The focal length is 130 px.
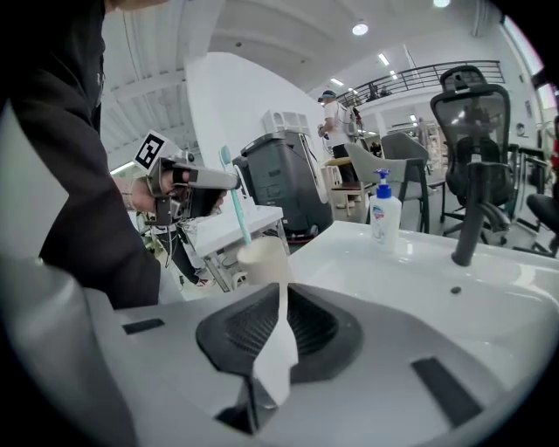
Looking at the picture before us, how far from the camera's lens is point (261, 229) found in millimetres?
686

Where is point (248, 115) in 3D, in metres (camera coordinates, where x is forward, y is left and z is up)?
(2.022, 0.644, 1.945)

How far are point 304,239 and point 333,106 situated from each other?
5.283 feet

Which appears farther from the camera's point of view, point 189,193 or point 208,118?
point 208,118

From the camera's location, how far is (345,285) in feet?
0.713

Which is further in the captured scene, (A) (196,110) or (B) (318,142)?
(B) (318,142)

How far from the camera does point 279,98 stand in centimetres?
232.2

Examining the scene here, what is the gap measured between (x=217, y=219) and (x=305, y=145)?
1.045 m

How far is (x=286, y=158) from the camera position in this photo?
3.383ft

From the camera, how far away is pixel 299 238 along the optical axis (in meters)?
1.234

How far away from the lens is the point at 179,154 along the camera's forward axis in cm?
18.3

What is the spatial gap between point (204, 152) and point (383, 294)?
1.515 m

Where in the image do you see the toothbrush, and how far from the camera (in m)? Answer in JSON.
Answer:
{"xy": [239, 215], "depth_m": 0.216}

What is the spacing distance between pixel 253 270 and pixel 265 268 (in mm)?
19

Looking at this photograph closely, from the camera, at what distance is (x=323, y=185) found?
4.462 feet

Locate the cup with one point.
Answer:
(261,257)

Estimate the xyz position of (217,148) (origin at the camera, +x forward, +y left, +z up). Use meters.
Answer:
(1.134, 0.657, 0.713)

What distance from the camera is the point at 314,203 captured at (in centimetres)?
125.5

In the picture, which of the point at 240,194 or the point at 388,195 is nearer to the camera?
the point at 388,195
